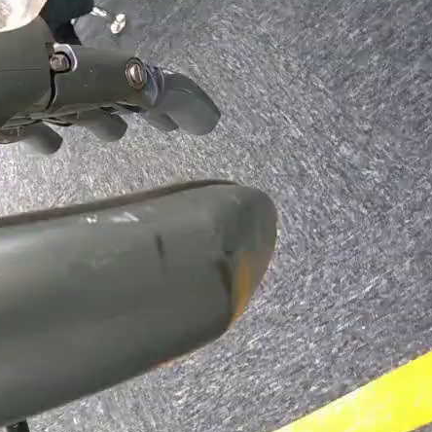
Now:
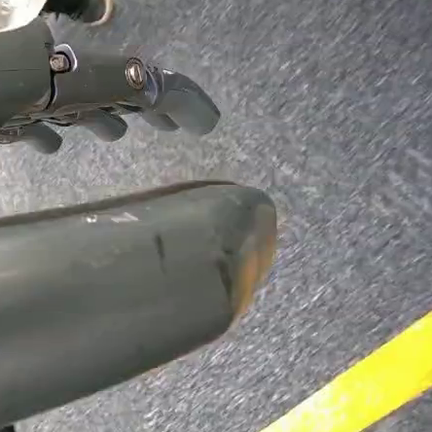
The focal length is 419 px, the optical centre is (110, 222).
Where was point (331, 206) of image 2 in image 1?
[394, 192]
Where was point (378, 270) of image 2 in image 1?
out of view
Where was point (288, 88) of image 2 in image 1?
[355, 59]
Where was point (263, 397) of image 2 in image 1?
[300, 387]
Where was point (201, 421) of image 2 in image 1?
[233, 405]
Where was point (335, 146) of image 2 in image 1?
[404, 126]
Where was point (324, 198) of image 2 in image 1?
[387, 183]
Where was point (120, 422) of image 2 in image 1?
[149, 397]
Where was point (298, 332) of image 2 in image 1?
[344, 323]
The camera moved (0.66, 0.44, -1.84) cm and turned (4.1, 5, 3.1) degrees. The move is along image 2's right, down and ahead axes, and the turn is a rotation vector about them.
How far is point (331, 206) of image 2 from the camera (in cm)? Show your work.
Same point in image 1: (394, 192)
Lens distortion: too large to triangulate
Depth ≈ 58.4 cm
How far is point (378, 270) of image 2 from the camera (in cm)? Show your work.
Same point in image 1: out of view, so can't triangulate
Depth ≈ 52.7 cm
